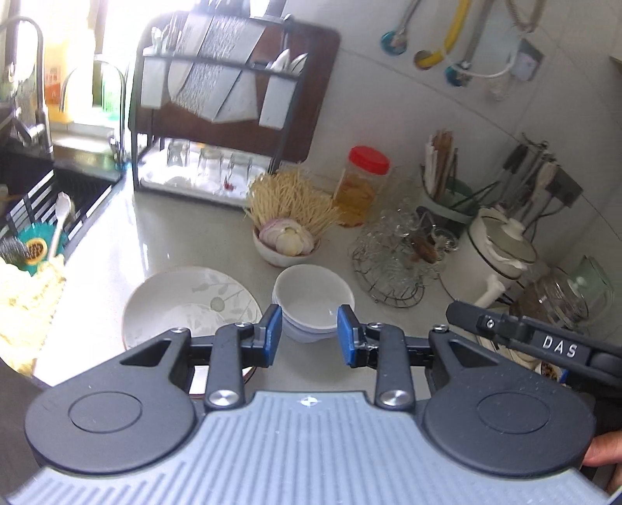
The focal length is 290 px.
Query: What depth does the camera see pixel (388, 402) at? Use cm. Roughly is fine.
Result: Approx. 6 cm
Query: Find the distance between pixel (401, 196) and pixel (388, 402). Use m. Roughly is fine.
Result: Approx. 0.61 m
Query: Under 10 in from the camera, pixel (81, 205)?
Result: No
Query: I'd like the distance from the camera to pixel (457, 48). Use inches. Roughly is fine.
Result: Approx. 17 in
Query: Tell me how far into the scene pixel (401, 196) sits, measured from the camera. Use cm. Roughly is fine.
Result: Approx. 63 cm
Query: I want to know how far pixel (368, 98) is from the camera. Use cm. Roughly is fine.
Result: Approx. 56 cm
